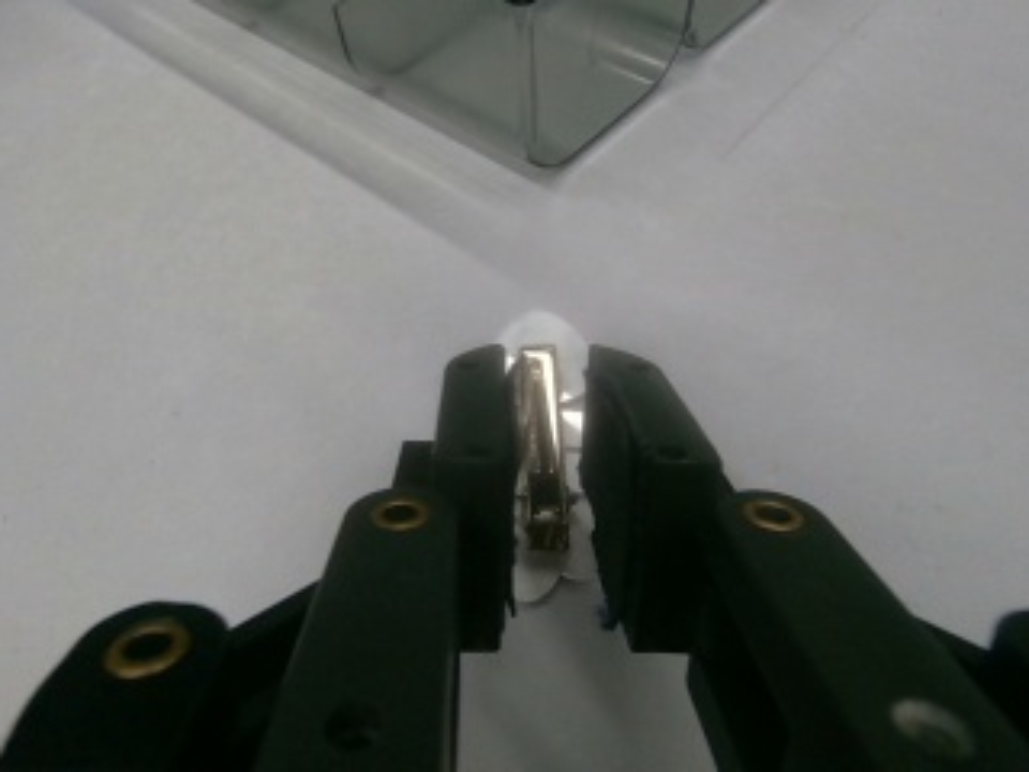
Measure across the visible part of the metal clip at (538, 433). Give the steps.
True size: about 3.0 cm
Edges: (530, 350), (550, 548)
Size in the image = sqrt((550 - 530)^2 + (548 - 350)^2) = 199 px
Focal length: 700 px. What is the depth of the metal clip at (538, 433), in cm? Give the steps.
Depth = focal length * true size / size in the image = 700 * 3.0 / 199 = 10.6 cm
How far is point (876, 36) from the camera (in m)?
0.184
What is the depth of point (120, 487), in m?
0.128
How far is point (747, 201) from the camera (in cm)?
15.5
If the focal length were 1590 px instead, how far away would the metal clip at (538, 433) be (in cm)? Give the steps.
Depth = focal length * true size / size in the image = 1590 * 3.0 / 199 = 24.0 cm
